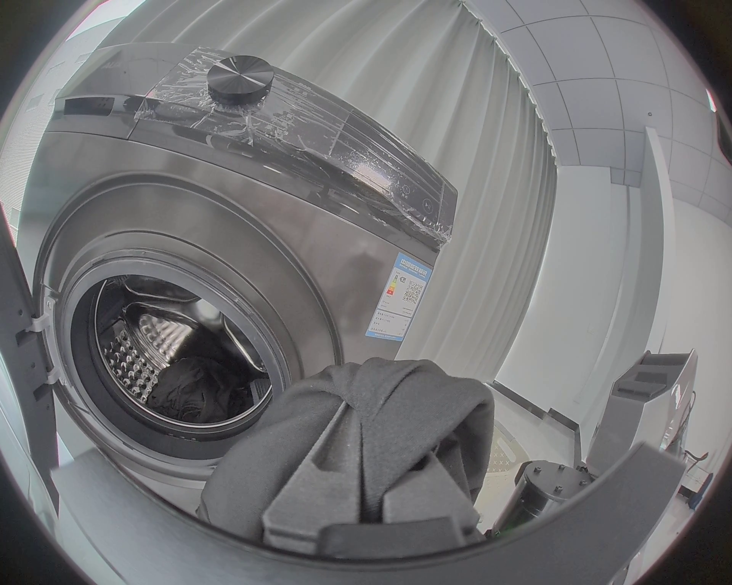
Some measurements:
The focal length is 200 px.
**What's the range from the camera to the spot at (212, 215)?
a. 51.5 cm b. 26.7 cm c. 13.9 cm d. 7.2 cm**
c

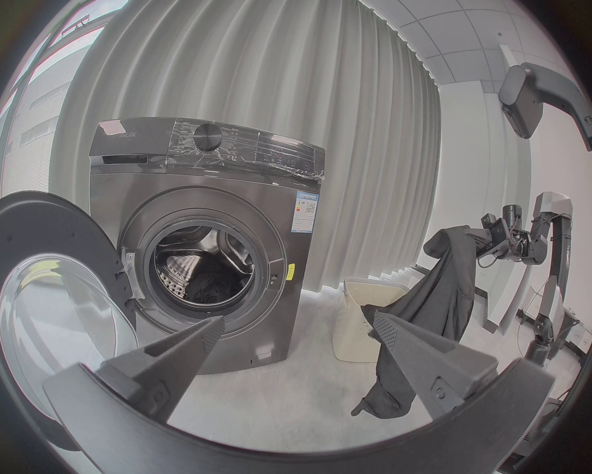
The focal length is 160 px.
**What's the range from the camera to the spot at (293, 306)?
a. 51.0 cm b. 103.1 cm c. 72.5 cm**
a

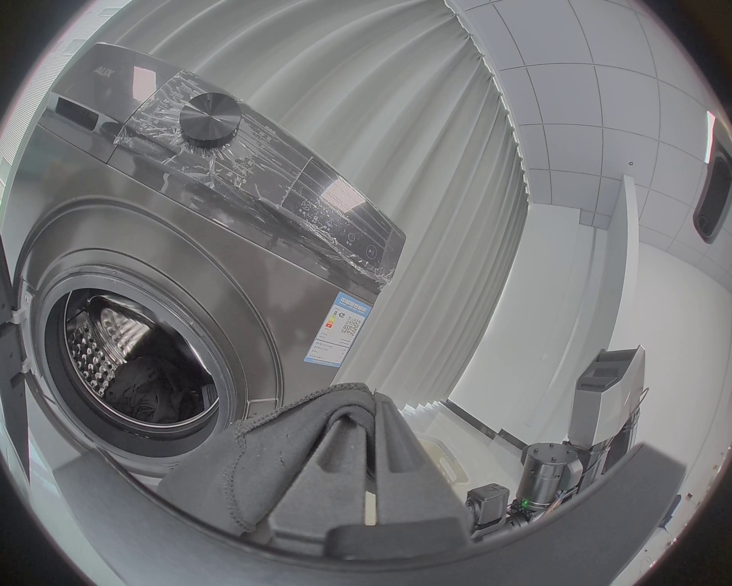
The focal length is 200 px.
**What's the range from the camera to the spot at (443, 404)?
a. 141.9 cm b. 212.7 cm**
b

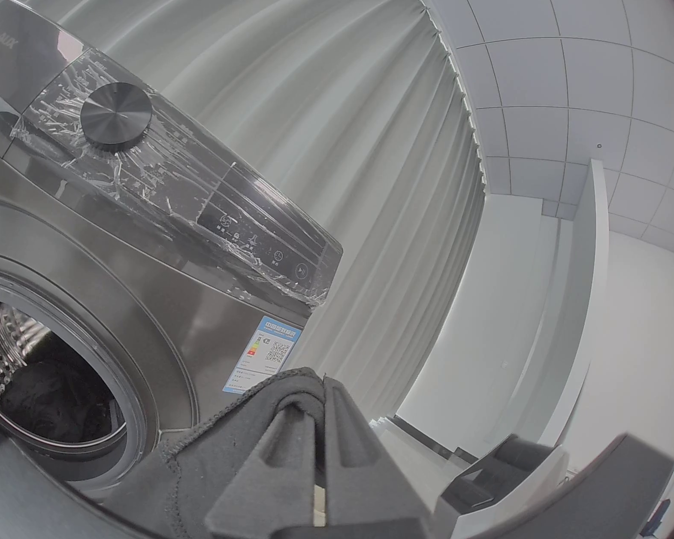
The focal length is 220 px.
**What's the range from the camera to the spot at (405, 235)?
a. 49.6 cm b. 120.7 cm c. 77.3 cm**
b

